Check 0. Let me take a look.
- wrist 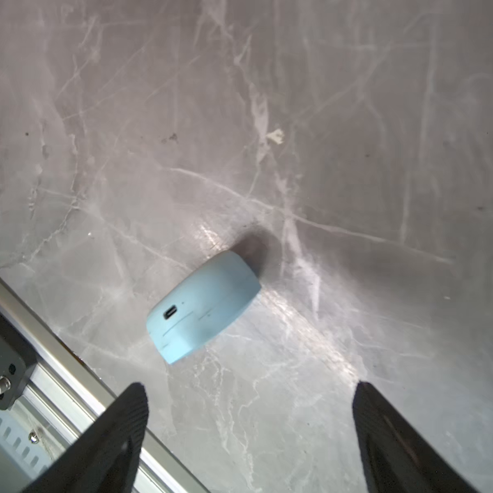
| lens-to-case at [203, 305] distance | 11.2 cm |
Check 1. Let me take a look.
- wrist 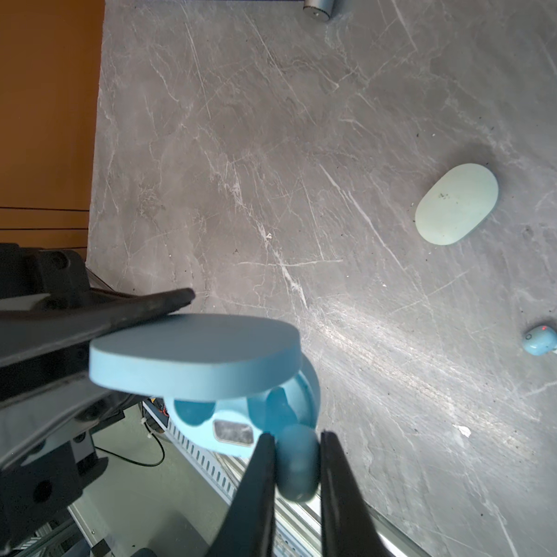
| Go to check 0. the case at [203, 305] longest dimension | 5.4 cm |
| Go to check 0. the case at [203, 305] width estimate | 2.6 cm |
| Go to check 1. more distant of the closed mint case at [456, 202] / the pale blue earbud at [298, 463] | the closed mint case |
